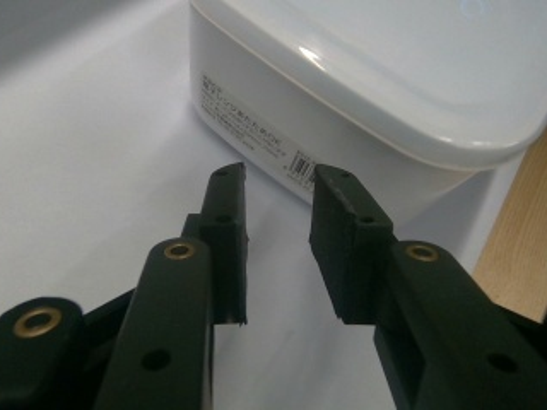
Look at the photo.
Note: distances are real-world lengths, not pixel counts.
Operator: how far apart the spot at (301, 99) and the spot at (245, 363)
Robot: 0.081 m
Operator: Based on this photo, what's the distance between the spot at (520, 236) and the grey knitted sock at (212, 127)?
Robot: I don't see any grey knitted sock in this image.
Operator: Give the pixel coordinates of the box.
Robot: (405, 94)
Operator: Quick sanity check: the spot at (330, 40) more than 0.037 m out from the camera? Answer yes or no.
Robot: yes
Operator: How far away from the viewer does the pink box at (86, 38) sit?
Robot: There isn't a pink box in this view.
